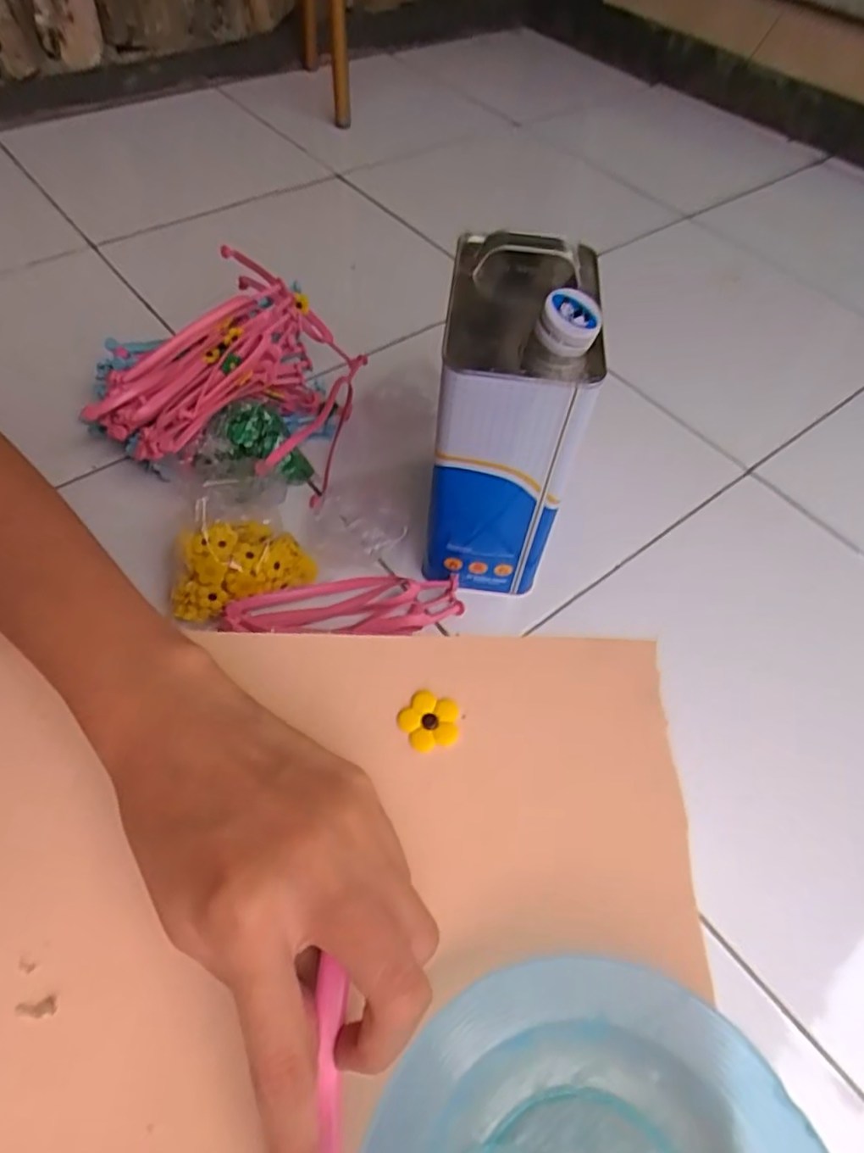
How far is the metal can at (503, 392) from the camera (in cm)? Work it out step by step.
Edge pixels: (536, 234), (503, 595)
Actual size ≈ 29.5 cm
Size in pixels = √((536 − 503)² + (595 − 234)²) = 363 px
Focal length ≈ 640 px
Depth = focal length × actual size / size in pixels = 640 × 29.5 / 363 = 52.0 cm
